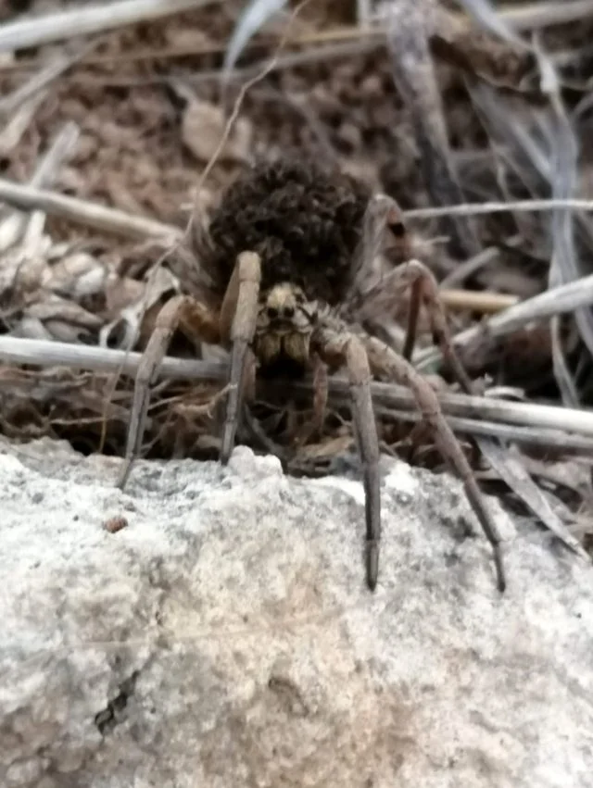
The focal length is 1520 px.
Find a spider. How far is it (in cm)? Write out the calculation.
Location: (303, 313)
Endpoints: (225, 194), (499, 587)
Span in the image = sqrt((499 - 225)**2 + (587 - 194)**2) = 479 px
Physical span ~ 4.1 cm
Distance = focal length * physical span / span in the image = 1520 * 4.1 / 479 = 13.0 cm
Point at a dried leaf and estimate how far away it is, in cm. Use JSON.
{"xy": [212, 132], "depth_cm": 16.5}
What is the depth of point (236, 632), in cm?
10.4
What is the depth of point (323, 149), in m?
0.167
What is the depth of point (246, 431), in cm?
12.4
